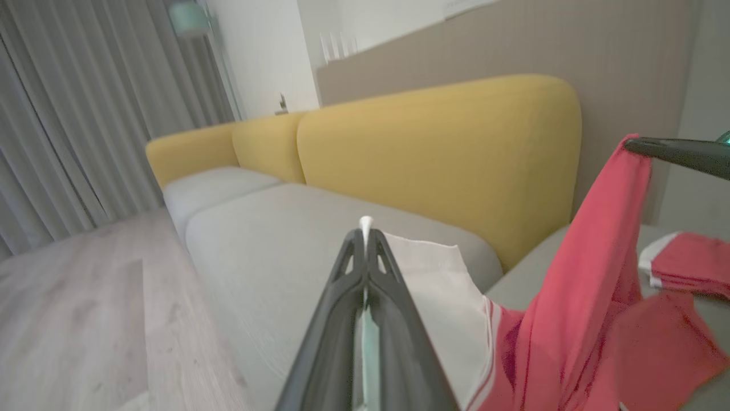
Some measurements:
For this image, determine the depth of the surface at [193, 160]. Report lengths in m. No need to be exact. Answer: That's 2.2 meters.
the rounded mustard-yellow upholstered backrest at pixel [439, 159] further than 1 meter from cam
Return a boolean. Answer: false
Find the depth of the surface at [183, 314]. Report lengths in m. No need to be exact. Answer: Somewhere near 1.1 meters.
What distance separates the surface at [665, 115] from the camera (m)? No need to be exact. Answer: Somewhere near 0.6 meters.
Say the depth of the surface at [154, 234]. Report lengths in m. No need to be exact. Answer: It's roughly 2.1 meters from the lens.
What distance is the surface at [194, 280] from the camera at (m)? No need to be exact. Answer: It's about 1.4 meters away.
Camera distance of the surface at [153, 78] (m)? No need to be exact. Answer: The depth is 2.6 meters.
